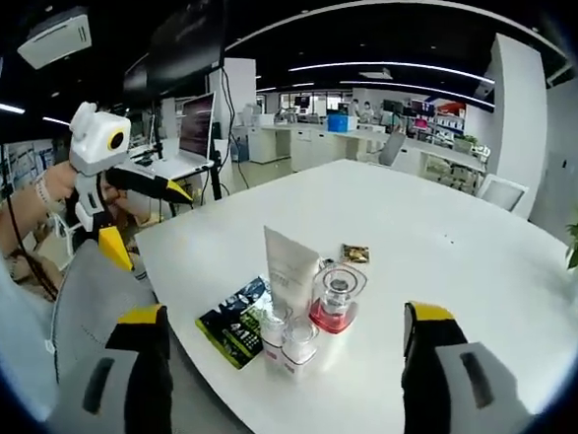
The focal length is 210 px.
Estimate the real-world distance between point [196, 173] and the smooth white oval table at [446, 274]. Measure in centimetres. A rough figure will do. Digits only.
75
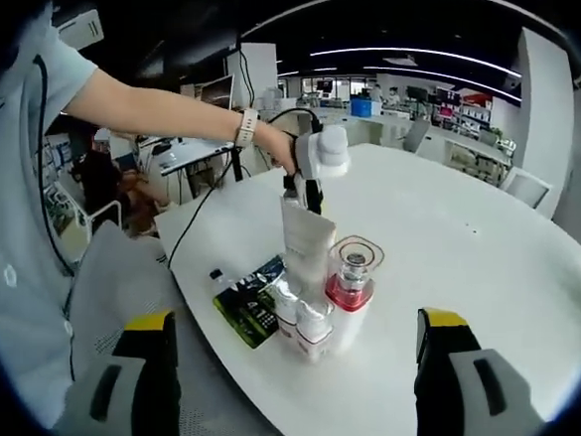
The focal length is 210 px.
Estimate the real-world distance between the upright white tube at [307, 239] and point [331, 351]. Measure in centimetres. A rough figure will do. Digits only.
15
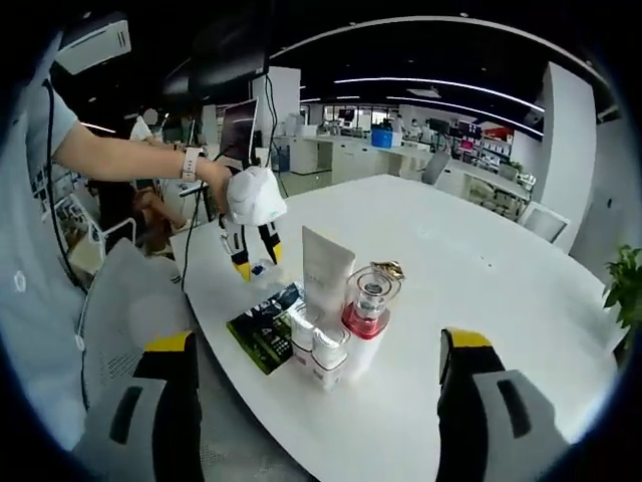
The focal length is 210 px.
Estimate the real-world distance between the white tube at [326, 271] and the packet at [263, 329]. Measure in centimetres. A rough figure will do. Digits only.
18
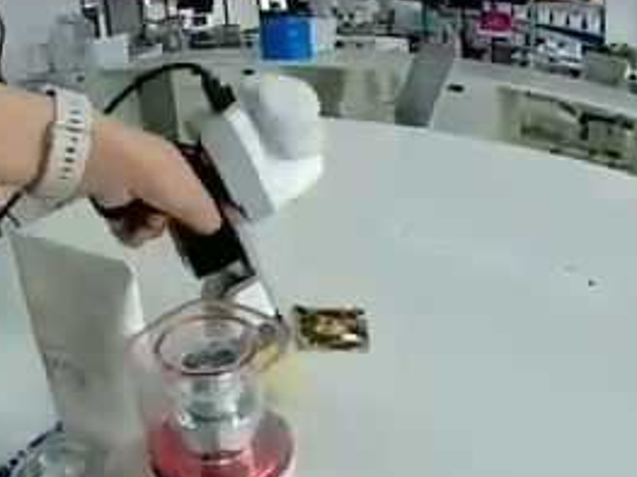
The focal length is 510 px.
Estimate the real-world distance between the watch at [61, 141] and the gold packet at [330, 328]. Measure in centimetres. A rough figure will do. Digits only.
27
